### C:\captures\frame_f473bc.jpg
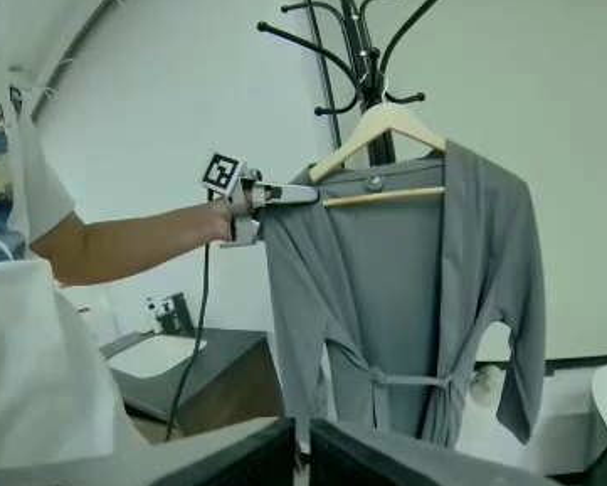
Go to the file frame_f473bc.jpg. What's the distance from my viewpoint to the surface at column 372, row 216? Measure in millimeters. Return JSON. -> {"answer_mm": 441}
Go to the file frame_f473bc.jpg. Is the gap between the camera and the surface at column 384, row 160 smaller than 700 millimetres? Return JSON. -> {"answer": true}
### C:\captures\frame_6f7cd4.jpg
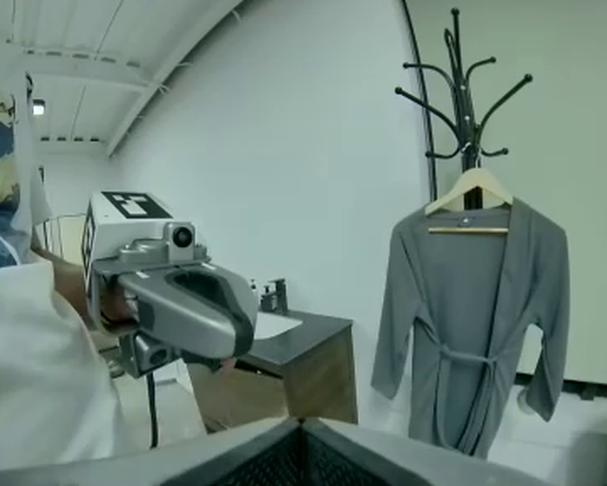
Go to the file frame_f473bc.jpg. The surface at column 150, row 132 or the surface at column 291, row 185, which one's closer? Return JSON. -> {"answer": "surface at column 291, row 185"}
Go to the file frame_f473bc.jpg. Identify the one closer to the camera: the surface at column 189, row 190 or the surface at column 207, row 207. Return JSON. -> {"answer": "surface at column 207, row 207"}
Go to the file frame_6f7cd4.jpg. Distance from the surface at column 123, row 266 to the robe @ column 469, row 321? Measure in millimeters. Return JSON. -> {"answer_mm": 719}
